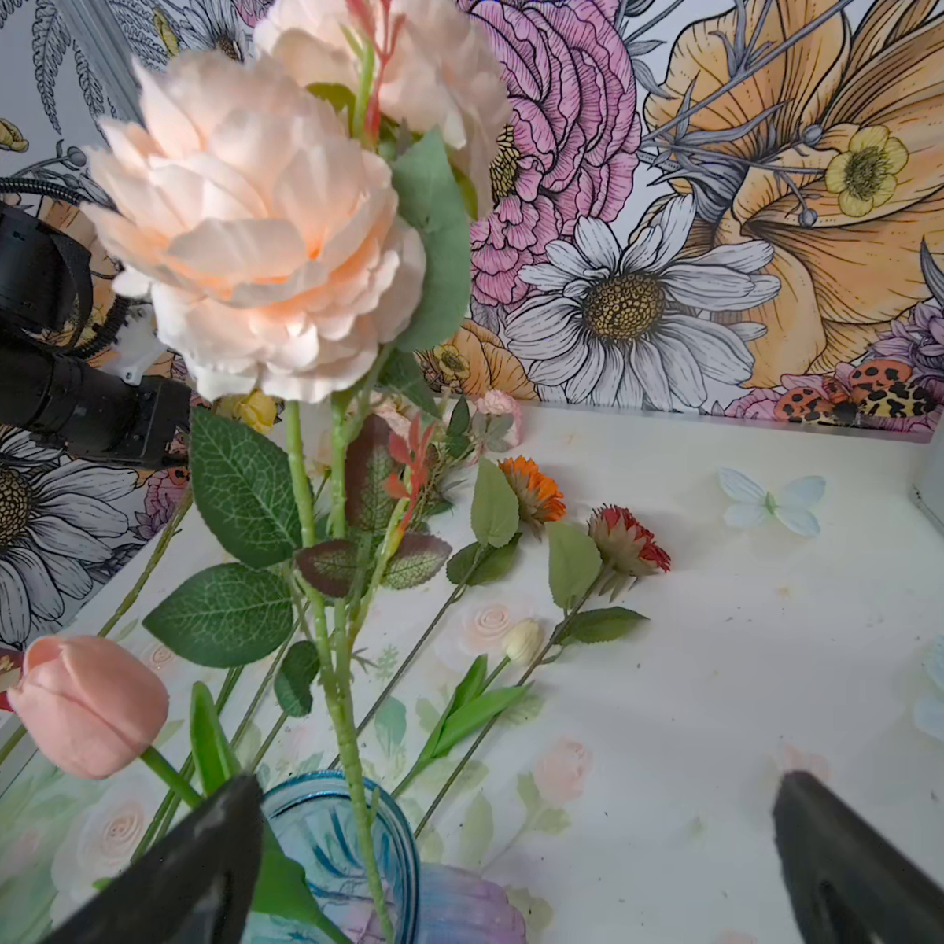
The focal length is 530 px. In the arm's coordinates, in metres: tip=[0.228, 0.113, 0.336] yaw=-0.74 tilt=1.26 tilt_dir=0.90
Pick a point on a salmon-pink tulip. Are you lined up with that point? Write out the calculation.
Salmon-pink tulip: at (88, 699)
Going straight down, the gripper lands: below the picture
Gap right in the picture ~ -0.137 m
Gap up in the picture ~ 0.039 m
Picture right, in the arm's axes = (cos(yaw), sin(yaw)) = (cos(-0.74), sin(-0.74)) = (0.738, -0.674)
Picture up, in the arm's axes = (-sin(yaw), cos(yaw)) = (0.674, 0.738)
Move = gap right * picture right + gap up * picture up = -0.137 * (0.738, -0.674) + 0.039 * (0.674, 0.738) = (-0.075, 0.121) m
Goal = tip + move = (0.228, 0.113) + (-0.075, 0.121) = (0.153, 0.234) m
Length of the move = sqrt((-0.075)**2 + 0.121**2) = 0.142 m
Lined up (within 0.02 m)? 0.142 >= 0.02, so no
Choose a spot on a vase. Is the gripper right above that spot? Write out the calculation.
Vase: at (314, 824)
Going straight down, the gripper lands: below the picture
Gap right in the picture ~ -0.119 m
Gap up in the picture ~ 0.036 m
Picture right, in the arm's axes = (cos(yaw), sin(yaw)) = (cos(-0.74), sin(-0.74)) = (0.738, -0.674)
Picture up, in the arm's axes = (-sin(yaw), cos(yaw)) = (0.674, 0.738)
Move = gap right * picture right + gap up * picture up = -0.119 * (0.738, -0.674) + 0.036 * (0.674, 0.738) = (-0.064, 0.107) m
Goal = tip + move = (0.228, 0.113) + (-0.064, 0.107) = (0.164, 0.220) m
Length of the move = sqrt((-0.064)**2 + 0.107**2) = 0.125 m
Lined up (within 0.02 m)? 0.125 >= 0.02, so no
